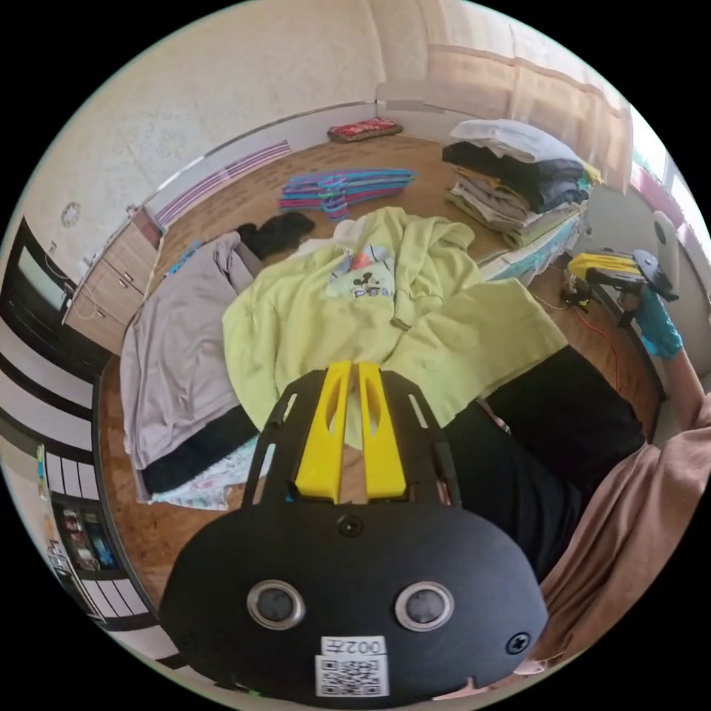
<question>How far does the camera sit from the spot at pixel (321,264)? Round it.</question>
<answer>38 centimeters from the camera.</answer>
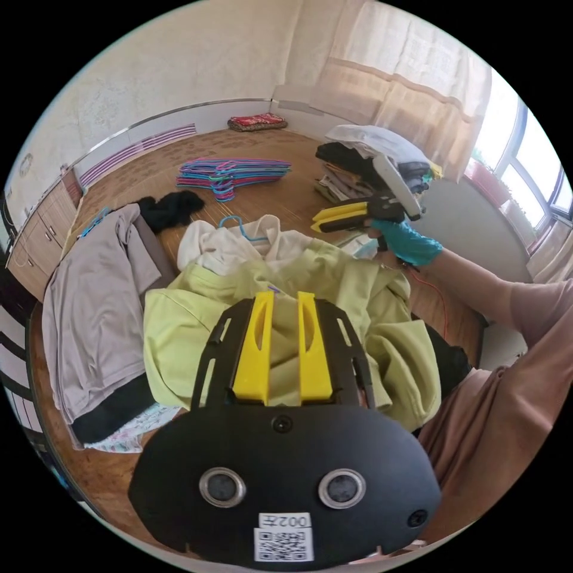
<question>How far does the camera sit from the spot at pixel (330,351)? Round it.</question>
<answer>8 centimeters from the camera.</answer>
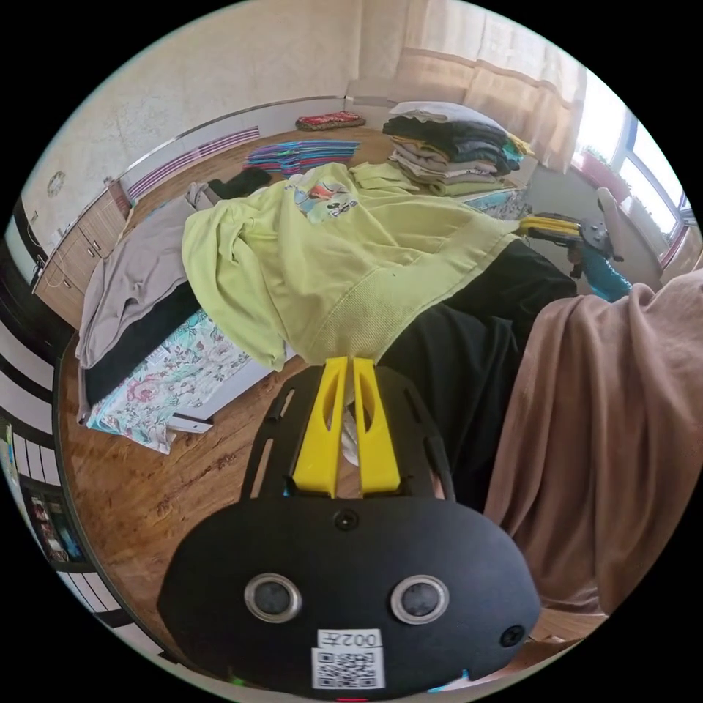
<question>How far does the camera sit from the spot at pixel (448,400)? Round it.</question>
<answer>15 centimeters from the camera.</answer>
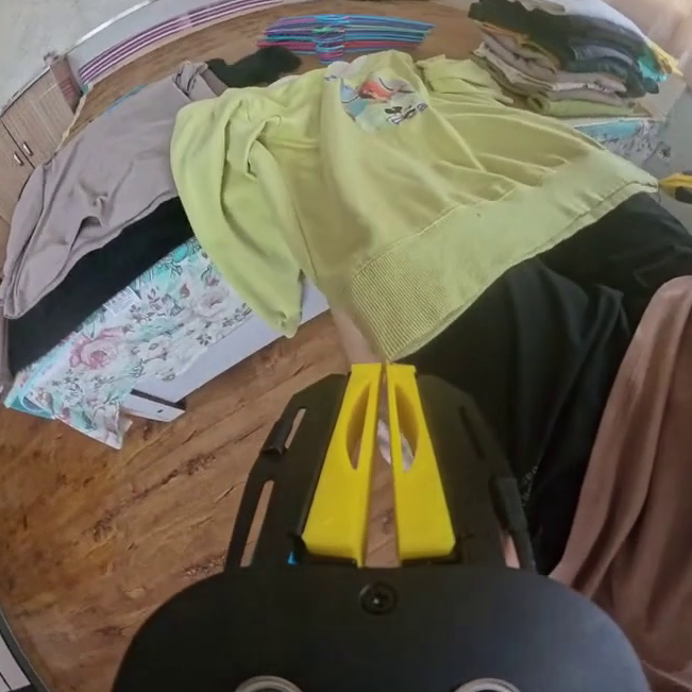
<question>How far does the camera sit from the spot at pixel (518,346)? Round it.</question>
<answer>16 centimeters from the camera.</answer>
